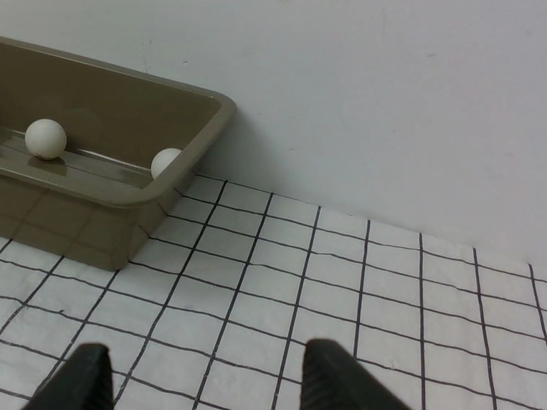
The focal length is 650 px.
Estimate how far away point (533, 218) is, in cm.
58.0
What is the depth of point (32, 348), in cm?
44.5
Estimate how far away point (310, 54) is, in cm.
57.9
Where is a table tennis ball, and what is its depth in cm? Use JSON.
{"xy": [45, 135], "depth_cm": 64.2}
